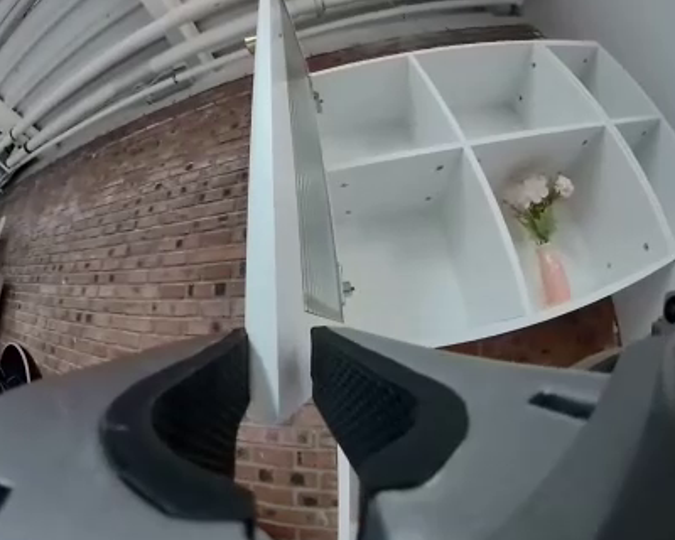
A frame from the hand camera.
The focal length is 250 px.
the surface at 259,189 observed depth (m):
0.122
depth of the door seen at 270,199 (m):
0.121
the surface at 478,334 z distance from camera (m):
0.360
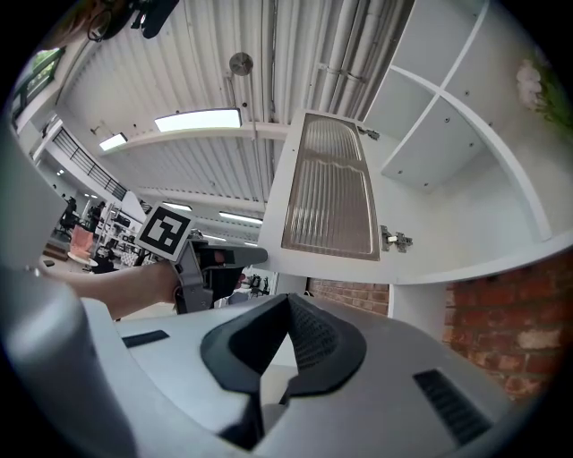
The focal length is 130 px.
the door seen at 329,196 observed depth (m):
0.307
depth of the surface at 356,232 (m):
0.275
the surface at 172,197 z distance from camera (m):
3.201
